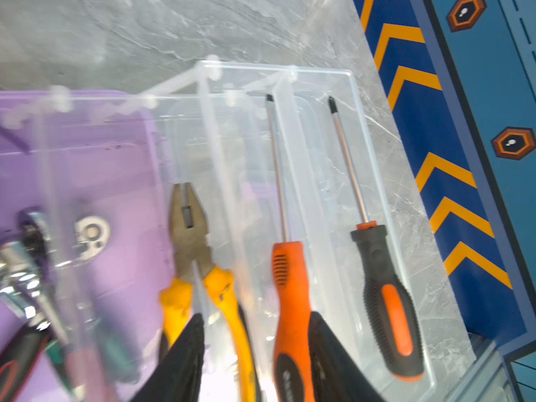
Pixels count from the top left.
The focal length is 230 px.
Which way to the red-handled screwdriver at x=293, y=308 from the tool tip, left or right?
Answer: right
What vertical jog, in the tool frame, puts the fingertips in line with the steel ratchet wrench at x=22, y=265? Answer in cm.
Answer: down 2.2
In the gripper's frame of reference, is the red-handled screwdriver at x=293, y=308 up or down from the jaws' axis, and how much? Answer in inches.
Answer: down 0.9
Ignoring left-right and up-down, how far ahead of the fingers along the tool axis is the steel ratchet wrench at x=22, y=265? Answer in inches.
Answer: 2.4
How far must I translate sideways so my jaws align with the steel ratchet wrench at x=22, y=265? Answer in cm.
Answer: left 16.1
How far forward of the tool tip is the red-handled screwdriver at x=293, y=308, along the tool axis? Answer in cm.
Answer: 2.6
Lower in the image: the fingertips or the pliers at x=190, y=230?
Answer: the fingertips
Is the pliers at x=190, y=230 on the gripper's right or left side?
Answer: left
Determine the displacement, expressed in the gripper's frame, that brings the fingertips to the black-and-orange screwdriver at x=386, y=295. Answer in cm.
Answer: right 8.9; down 3.6; forward 4.6
